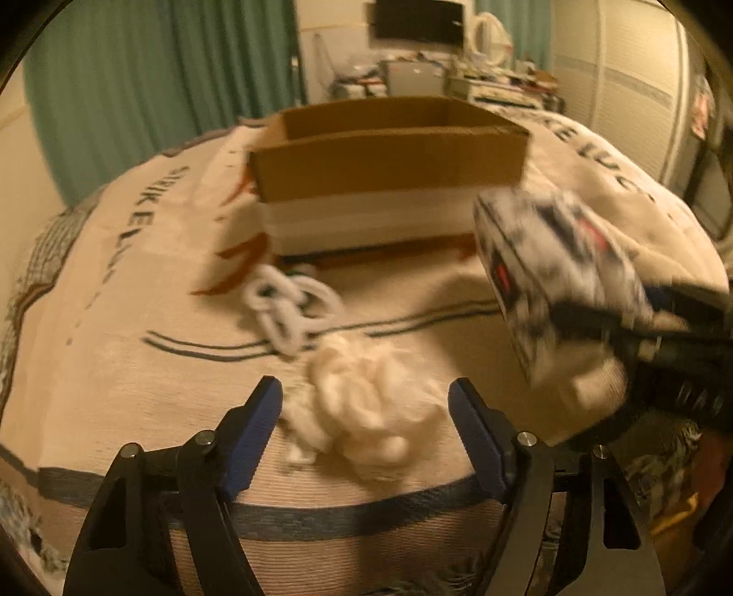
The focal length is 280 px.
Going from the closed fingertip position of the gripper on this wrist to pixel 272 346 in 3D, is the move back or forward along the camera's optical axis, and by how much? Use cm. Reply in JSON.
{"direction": "forward", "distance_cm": 5.7}

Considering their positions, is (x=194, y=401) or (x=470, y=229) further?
(x=470, y=229)

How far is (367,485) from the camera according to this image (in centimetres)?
12.7

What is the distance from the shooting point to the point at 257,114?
5.543 ft

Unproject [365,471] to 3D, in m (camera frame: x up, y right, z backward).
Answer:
(-0.083, 0.001, -0.127)

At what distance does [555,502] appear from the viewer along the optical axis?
0.105 meters

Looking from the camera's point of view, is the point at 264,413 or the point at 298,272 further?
the point at 298,272

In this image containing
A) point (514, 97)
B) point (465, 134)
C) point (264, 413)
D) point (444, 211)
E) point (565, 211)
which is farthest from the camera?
point (514, 97)

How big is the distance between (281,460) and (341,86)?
2026 mm

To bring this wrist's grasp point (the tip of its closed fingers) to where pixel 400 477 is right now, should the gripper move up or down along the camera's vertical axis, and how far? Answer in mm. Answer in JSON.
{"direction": "down", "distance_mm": 52}

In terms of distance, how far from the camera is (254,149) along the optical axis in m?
0.149

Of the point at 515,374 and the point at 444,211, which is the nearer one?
the point at 515,374

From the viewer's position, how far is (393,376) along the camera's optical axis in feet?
0.416

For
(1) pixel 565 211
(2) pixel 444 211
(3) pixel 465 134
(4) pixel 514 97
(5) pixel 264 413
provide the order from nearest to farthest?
(5) pixel 264 413 → (1) pixel 565 211 → (3) pixel 465 134 → (2) pixel 444 211 → (4) pixel 514 97

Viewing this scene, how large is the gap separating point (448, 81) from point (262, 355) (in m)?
2.416

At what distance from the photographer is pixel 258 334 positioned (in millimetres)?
195

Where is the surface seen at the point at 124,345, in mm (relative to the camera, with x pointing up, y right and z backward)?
(-27, -177, -153)

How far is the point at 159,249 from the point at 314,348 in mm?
236

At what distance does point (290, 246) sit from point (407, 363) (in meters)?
0.128

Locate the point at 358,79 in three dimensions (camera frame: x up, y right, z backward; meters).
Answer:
(1.485, -0.033, -1.388)

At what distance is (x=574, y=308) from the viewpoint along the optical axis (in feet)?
0.350

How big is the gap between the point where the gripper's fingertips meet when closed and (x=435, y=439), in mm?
52

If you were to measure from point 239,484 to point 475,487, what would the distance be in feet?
0.388

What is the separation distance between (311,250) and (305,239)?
0.037ft

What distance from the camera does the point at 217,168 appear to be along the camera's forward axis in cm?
39.6

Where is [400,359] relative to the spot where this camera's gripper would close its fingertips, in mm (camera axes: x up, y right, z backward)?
(10, 18, -4)

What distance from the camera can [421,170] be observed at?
0.559 feet
